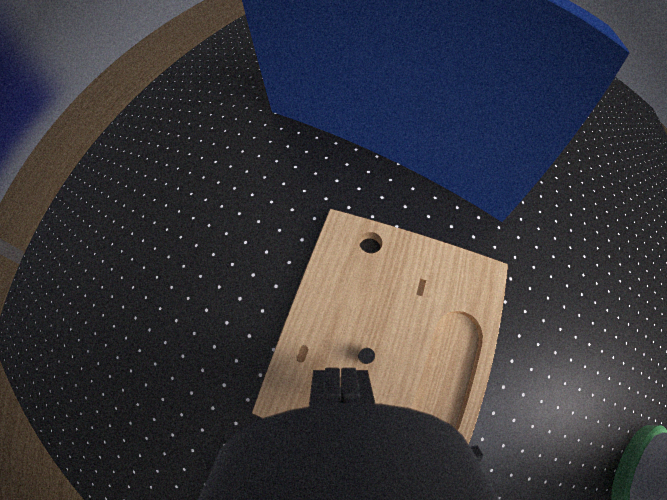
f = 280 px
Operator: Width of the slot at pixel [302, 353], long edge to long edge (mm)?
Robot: 6 mm
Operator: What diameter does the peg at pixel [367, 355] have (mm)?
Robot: 9 mm
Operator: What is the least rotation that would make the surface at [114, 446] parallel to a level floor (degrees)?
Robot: 0°
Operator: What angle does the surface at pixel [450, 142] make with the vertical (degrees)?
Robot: 0°
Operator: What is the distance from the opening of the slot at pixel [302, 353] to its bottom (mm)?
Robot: 4 mm
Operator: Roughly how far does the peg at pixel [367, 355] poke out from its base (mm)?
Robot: 11 mm
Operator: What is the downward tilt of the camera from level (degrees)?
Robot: 66°
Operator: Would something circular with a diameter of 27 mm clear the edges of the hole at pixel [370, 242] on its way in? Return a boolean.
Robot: False
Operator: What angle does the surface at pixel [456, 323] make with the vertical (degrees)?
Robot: 90°
